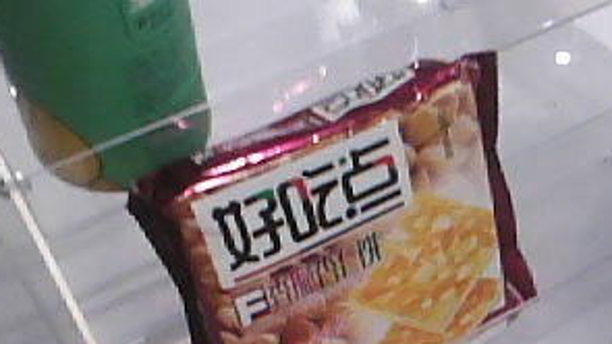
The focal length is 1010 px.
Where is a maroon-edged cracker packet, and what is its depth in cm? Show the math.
Pixel: (337, 249)
Edges: (188, 316), (502, 181)
Apparent size = sqrt((502 - 188)**2 + (316 - 181)**2) = 342 px
Actual size ~ 13.4 cm
Distance = focal length * actual size / apparent size = 1010 * 13.4 / 342 = 39.6 cm
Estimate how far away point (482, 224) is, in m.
0.40
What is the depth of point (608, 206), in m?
0.50
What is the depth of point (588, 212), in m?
0.50
